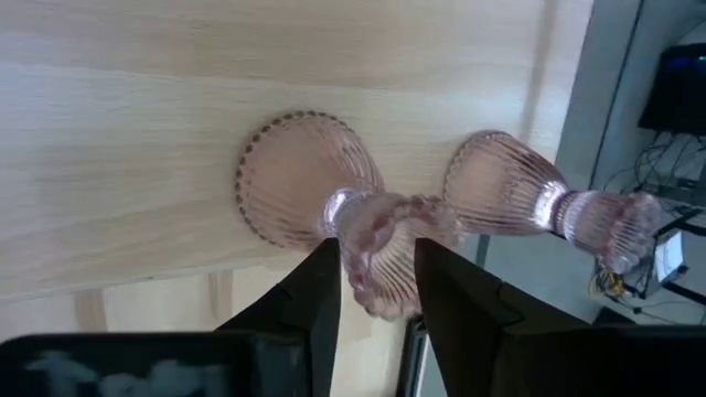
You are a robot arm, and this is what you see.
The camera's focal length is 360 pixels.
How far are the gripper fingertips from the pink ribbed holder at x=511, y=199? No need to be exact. Approximately 0.13 m.
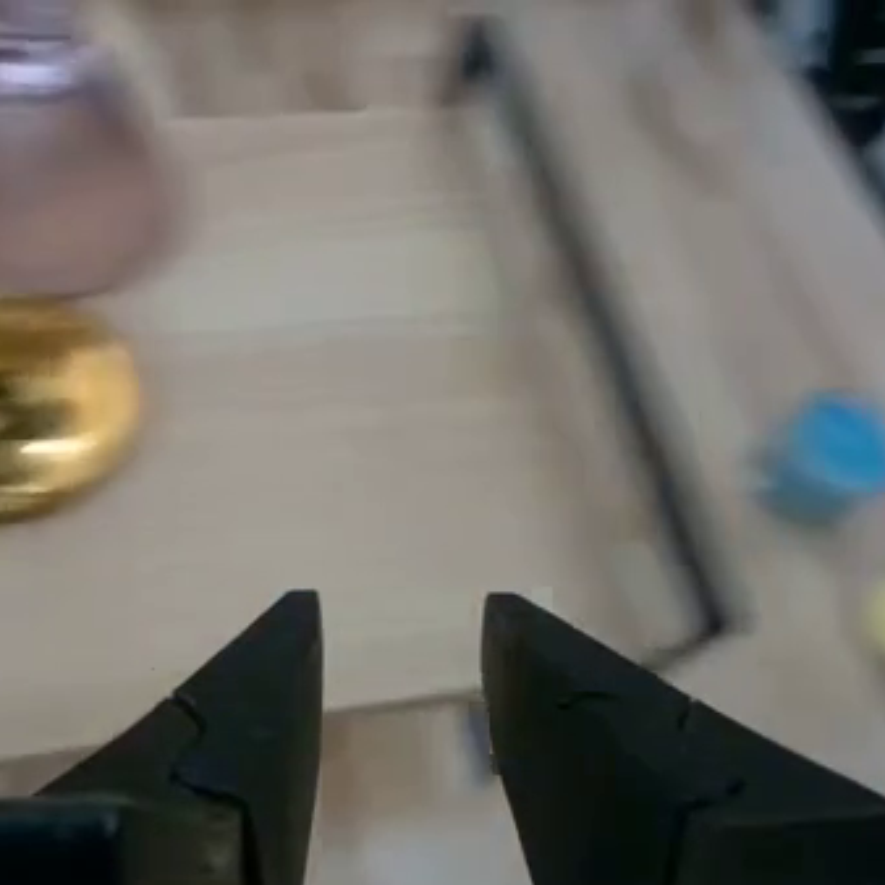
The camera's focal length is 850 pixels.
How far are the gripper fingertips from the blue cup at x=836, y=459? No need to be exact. Approximately 0.33 m.
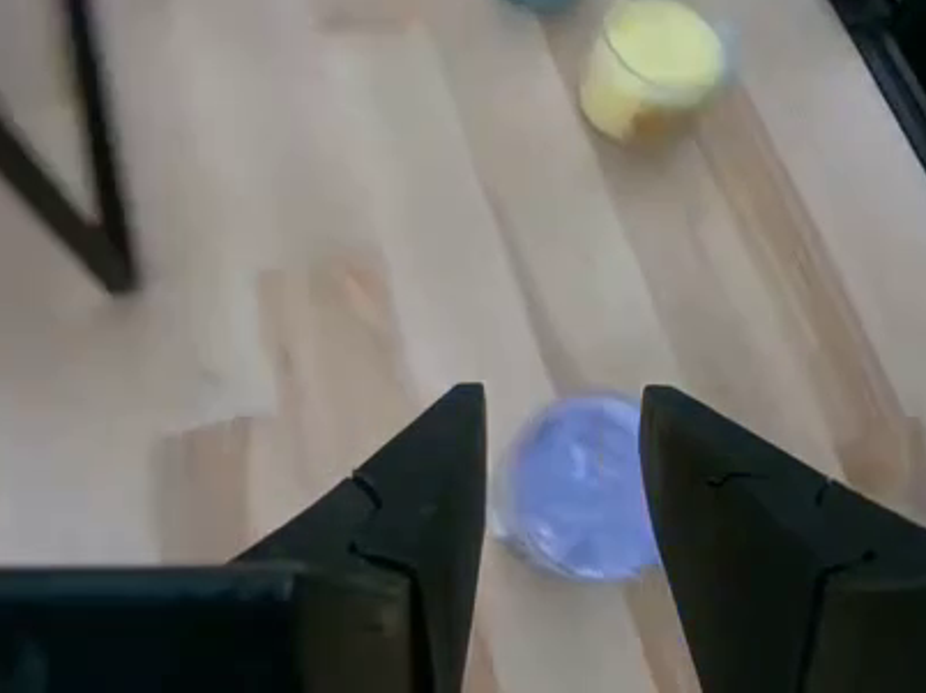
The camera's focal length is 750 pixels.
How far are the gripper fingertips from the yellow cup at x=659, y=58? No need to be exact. Approximately 0.20 m.
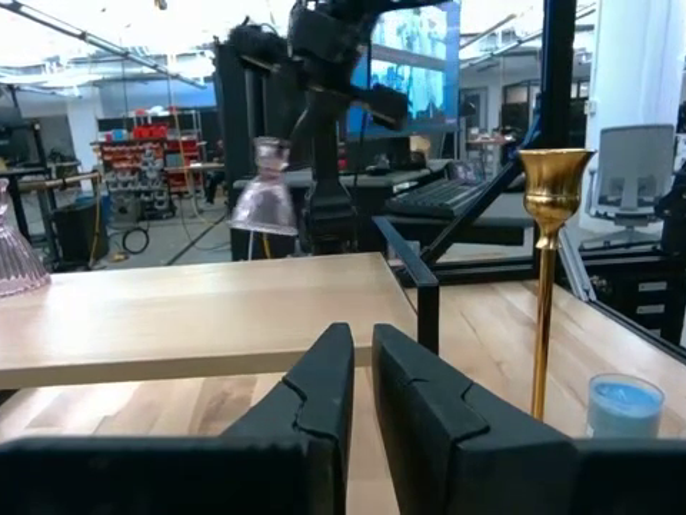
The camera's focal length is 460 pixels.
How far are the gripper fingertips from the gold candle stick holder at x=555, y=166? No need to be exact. Approximately 0.18 m.
